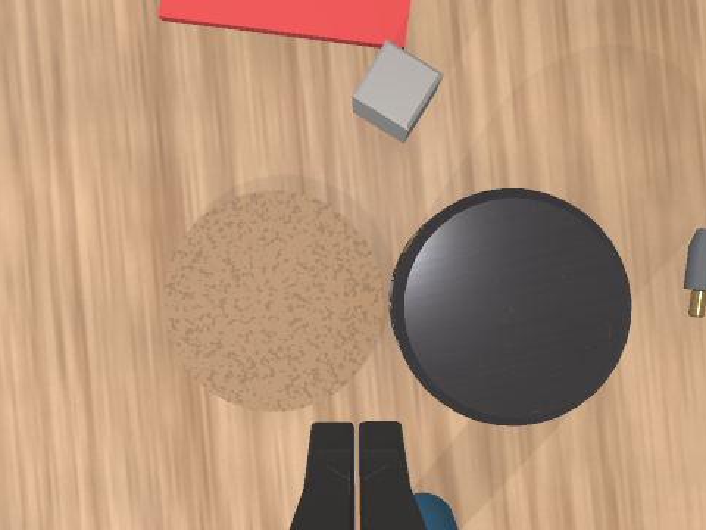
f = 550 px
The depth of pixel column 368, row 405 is 23.0 cm.
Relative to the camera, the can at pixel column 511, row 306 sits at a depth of 19.4 cm.
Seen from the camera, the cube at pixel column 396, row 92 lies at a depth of 20.6 cm.
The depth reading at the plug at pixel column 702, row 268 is 21.7 cm.
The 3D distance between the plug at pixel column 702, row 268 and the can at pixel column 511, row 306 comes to 8.5 cm.
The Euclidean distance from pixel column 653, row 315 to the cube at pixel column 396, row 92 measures 13.8 cm.
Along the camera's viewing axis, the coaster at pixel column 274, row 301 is 22.7 cm out.
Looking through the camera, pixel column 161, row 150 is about 23.3 cm away.
